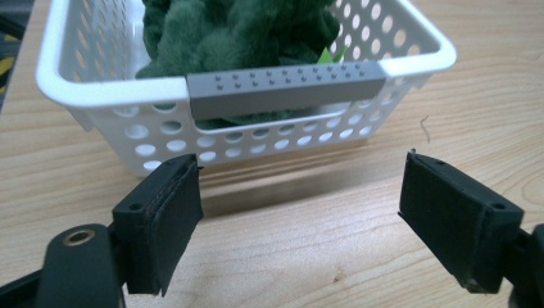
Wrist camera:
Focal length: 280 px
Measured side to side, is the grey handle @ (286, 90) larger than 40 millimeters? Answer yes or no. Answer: no
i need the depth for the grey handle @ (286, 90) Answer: approx. 10.4 centimeters
